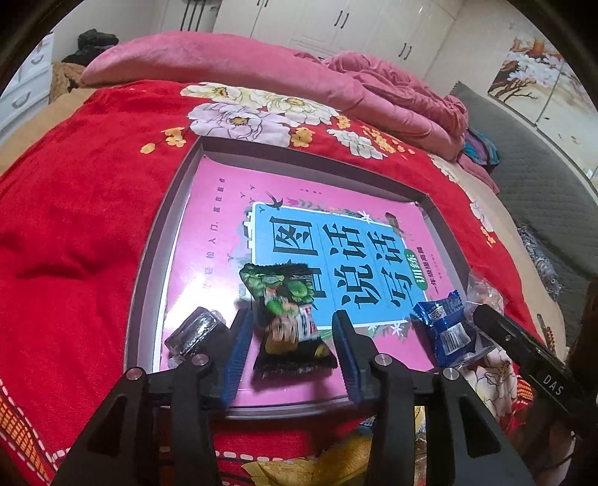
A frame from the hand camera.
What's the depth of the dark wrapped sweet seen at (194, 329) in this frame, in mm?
Approximately 102 mm

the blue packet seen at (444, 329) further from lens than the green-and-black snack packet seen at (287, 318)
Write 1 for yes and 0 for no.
1

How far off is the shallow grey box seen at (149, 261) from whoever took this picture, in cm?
Approximately 11.4 cm

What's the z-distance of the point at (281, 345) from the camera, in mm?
Approximately 109 mm

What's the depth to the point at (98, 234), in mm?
Approximately 126 mm

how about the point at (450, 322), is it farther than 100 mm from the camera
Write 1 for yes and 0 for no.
1

